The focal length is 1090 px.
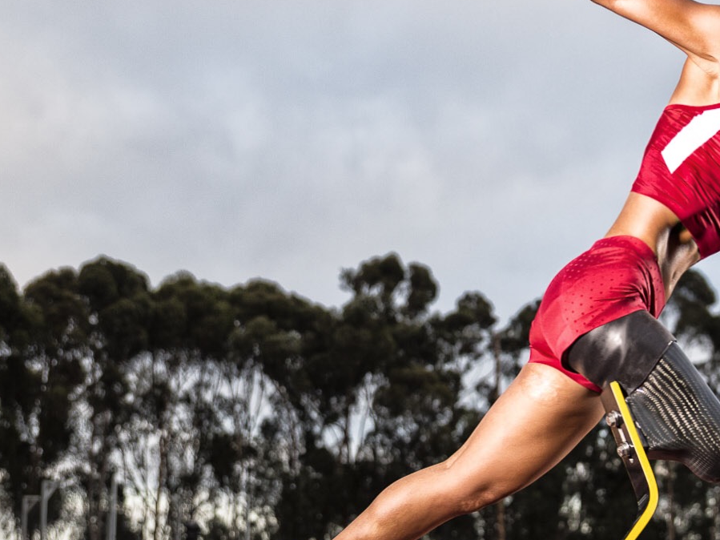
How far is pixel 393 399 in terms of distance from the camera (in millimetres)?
45196

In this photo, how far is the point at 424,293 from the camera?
160ft

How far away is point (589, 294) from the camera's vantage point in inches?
115

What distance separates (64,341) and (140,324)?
3104mm

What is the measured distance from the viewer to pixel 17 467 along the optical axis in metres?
45.2

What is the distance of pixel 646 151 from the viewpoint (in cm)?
323

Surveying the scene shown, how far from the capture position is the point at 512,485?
10.4ft

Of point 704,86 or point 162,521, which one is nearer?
point 704,86

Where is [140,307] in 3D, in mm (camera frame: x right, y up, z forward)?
(-9138, -1657, 47351)

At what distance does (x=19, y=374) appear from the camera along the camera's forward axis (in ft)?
147

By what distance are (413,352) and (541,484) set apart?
8.09 meters

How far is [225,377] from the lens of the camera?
4900 cm

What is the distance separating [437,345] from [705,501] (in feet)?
49.4

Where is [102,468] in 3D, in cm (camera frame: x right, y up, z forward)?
(-1096, -858, 4776)

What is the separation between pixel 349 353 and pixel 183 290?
782cm

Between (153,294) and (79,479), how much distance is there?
852cm

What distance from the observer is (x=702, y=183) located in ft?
10.3

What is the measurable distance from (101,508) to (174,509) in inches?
123

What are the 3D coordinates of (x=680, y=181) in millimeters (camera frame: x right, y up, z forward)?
(935, 261, 3127)
